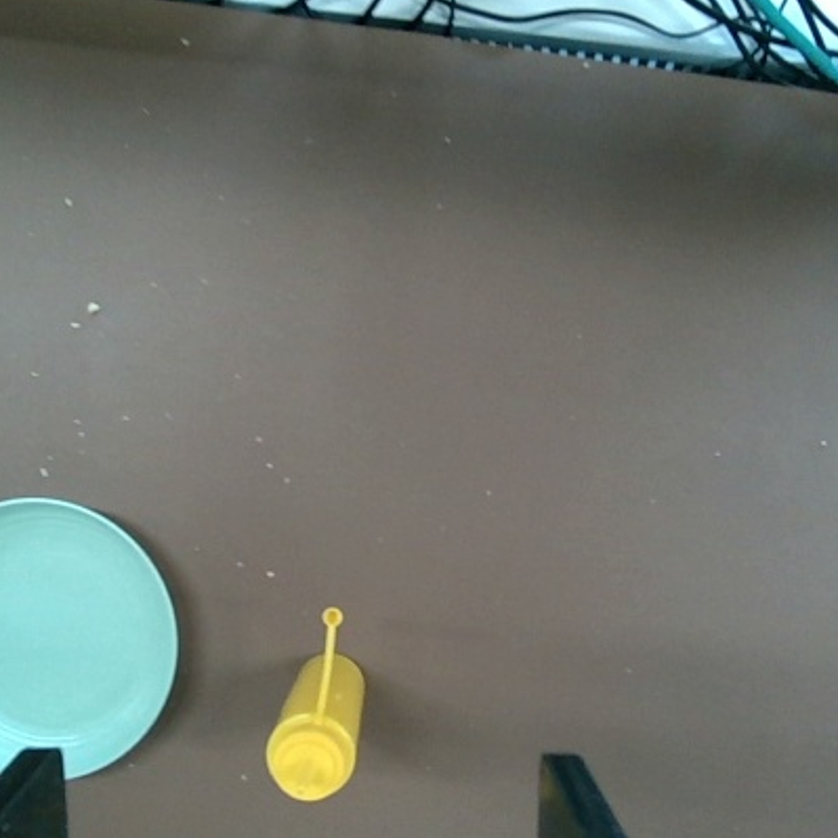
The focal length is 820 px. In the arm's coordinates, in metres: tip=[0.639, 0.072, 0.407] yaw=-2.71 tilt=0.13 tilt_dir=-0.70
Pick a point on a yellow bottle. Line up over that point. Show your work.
Yellow bottle: pixel (313, 740)
Where the gripper would land: (378, 562)
Gap right in the image ≈ -0.031 m
Gap up in the image ≈ -0.078 m
Image right, in the arm's axes = (cos(yaw), sin(yaw)) = (cos(-2.71), sin(-2.71)) = (-0.908, -0.418)
Image up, in the arm's axes = (-sin(yaw), cos(yaw)) = (0.418, -0.908)
Move = gap right × image right + gap up × image up = -0.031 × (-0.908, -0.418) + (-0.078) × (0.418, -0.908) = (-0.004, 0.084) m
New position = tip + move = (0.639, 0.072) + (-0.004, 0.084) = (0.635, 0.156) m
Length of the move = √((-0.004)² + 0.084²) = 0.084 m
Lined up to begin with (within 0.02 m)? 0.084 ≥ 0.02, so no
